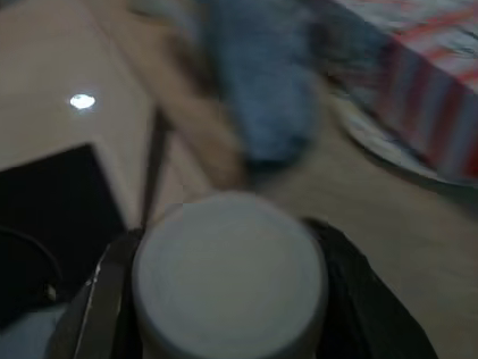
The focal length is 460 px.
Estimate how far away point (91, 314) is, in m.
0.07
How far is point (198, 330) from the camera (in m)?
0.07
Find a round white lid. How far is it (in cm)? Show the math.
Position in the image: (229, 285)
Endpoints: (135, 301), (323, 261)
Span in pixels = √((323 - 135)² + (301 - 261)²) = 192 px
True span ≈ 3.3 cm
Distance = focal length · true span / span in pixels = 460 · 3.3 / 192 = 7.9 cm
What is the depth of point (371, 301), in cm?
7.0
